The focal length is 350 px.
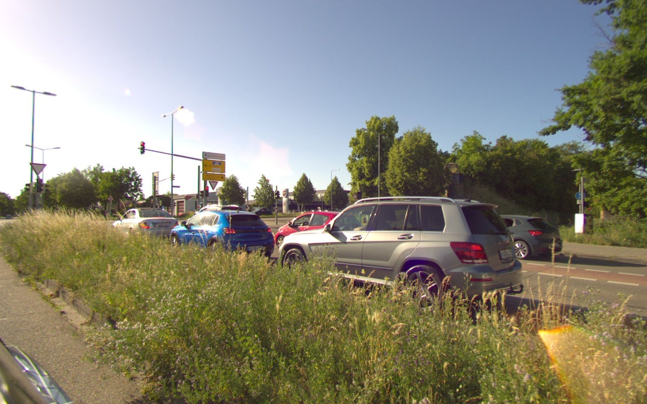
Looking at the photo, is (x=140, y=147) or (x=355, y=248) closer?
(x=355, y=248)

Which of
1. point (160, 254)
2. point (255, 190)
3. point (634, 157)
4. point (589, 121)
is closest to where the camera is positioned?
point (160, 254)

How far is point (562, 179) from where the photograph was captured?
4702 cm

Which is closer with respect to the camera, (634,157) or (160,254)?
(160,254)

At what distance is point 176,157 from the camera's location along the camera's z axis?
26921 millimetres

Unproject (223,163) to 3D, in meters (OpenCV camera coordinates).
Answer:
(-8.38, -3.10, 29.35)

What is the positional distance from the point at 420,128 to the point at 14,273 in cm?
2577

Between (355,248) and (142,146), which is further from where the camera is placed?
(142,146)

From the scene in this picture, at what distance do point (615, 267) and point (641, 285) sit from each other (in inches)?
131

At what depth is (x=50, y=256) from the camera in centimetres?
808

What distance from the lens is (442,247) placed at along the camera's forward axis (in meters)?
4.86

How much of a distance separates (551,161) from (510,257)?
45910 millimetres

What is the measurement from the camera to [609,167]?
18.0 m

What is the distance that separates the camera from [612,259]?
12.0 meters

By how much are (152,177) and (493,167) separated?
45459 millimetres

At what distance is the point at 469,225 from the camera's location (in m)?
4.77

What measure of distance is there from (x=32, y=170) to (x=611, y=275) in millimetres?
27070

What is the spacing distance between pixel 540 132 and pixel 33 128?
99.5ft

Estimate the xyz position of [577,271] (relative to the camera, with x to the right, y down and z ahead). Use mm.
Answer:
(6946, 1838, 9798)

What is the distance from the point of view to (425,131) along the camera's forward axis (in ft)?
91.5

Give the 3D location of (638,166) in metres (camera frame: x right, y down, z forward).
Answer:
(16.15, -1.80, 18.39)

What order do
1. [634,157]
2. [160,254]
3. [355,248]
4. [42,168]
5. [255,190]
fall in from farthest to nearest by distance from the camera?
[255,190] → [42,168] → [634,157] → [160,254] → [355,248]

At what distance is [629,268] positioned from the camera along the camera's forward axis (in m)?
10.4
